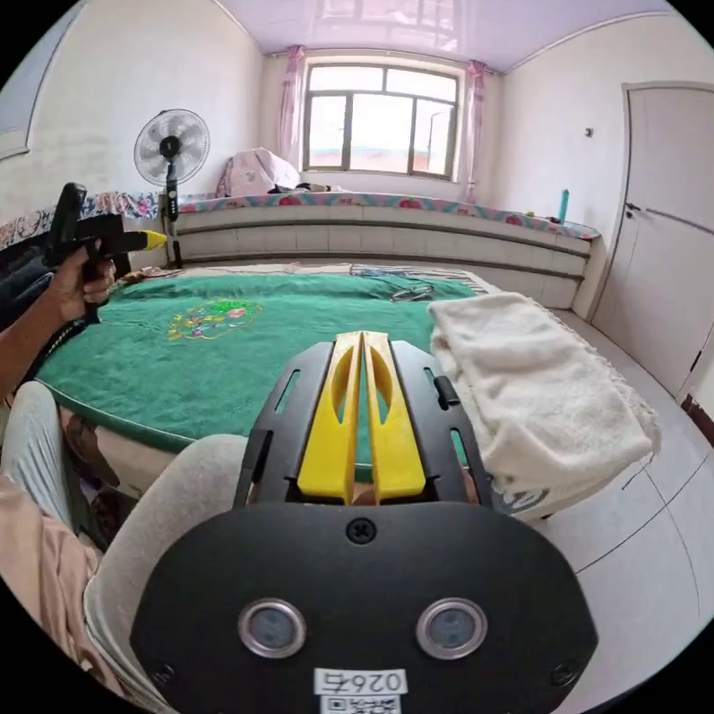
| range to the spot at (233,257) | 1595 mm |
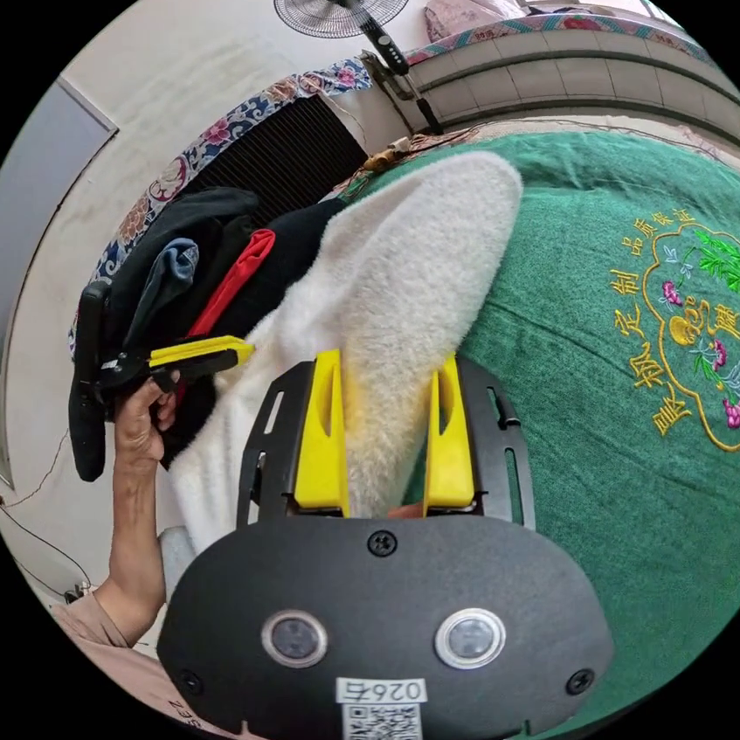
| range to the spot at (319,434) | 79 mm |
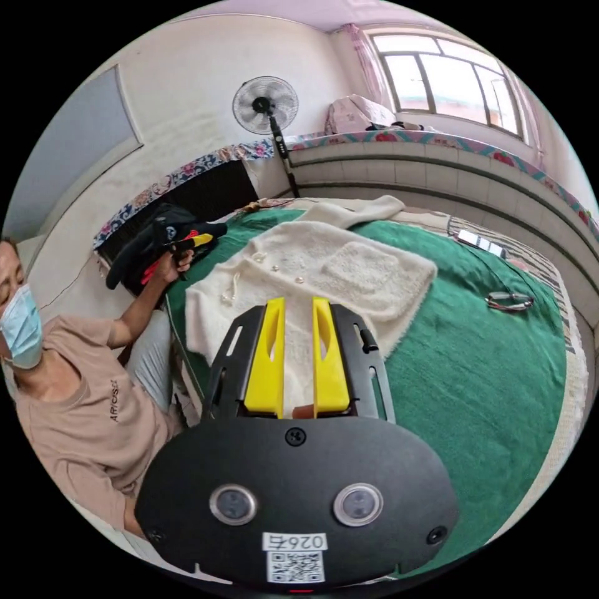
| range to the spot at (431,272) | 310 mm |
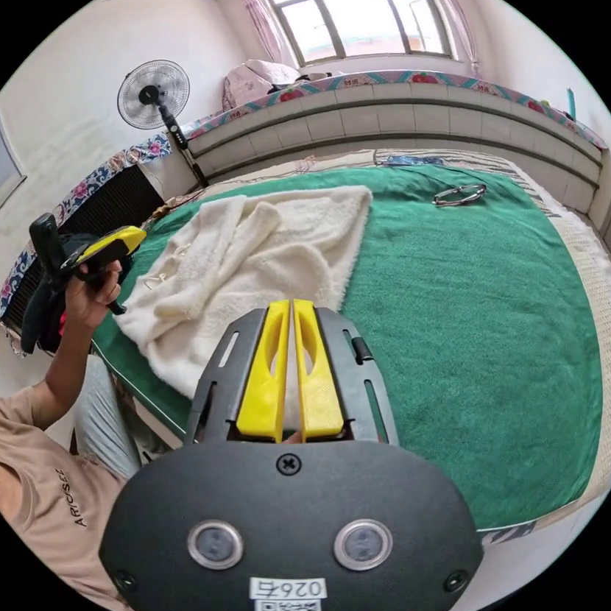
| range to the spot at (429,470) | 41 mm |
